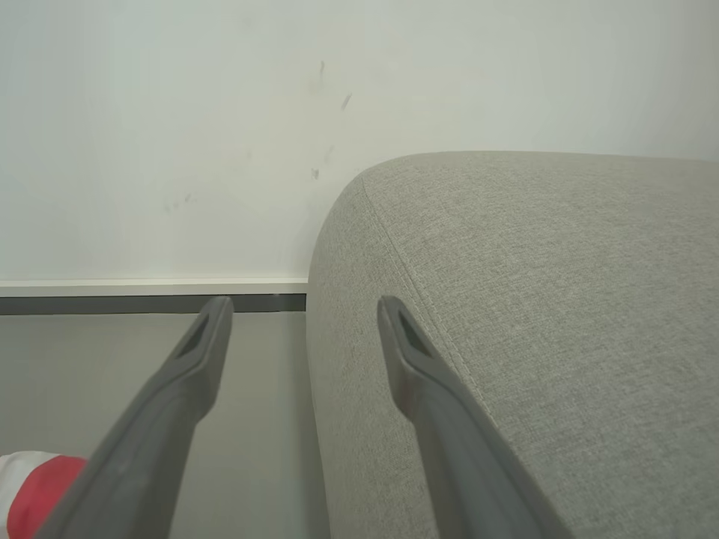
Tell me the distance from the viewpoint to the white wall near (63, 134). No need to be exact. Spell it out. Forty centimetres.
Can you tell how far pixel (129, 378) is from the camera? No need to be exact. Spell it out. Forty-seven centimetres.
Looking from the camera, how much further away is pixel (296, 87) than pixel (484, 394)? No need to be exact. Spell it out. Twenty-eight centimetres.
